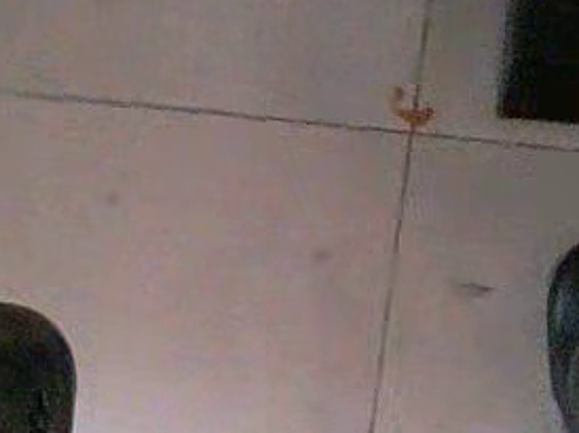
### Distance of the tiled floor at x=117, y=235 from the lens?
A) 0.56 m B) 0.37 m
A

### Depth reading at point x=446, y=155?
A) 0.55 m B) 1.26 m C) 0.83 m
A

### depth from camera for point x=404, y=123
A) 0.56 m B) 0.38 m C) 0.26 m D) 0.81 m
A

### How far into the scene is point x=36, y=110, counting from the camera?
A) 0.57 m B) 0.97 m C) 0.34 m
A

